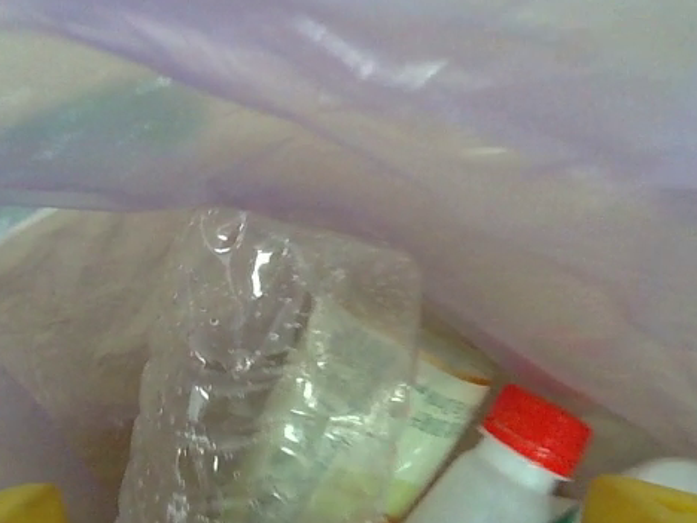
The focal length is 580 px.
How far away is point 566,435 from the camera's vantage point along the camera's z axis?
17.6 cm

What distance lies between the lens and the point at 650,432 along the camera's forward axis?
0.17 meters

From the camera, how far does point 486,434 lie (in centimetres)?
18.5

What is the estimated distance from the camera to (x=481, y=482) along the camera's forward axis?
6.97 inches

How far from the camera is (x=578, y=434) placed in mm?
178

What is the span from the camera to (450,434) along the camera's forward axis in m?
0.19

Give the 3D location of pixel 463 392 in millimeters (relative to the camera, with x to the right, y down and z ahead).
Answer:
(36, 41, 183)

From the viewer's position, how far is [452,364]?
182 millimetres

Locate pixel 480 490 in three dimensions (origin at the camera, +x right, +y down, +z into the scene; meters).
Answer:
(0.040, 0.070, 0.176)

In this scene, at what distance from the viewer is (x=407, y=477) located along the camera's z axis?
7.18 inches

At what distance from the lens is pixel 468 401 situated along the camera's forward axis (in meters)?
0.18
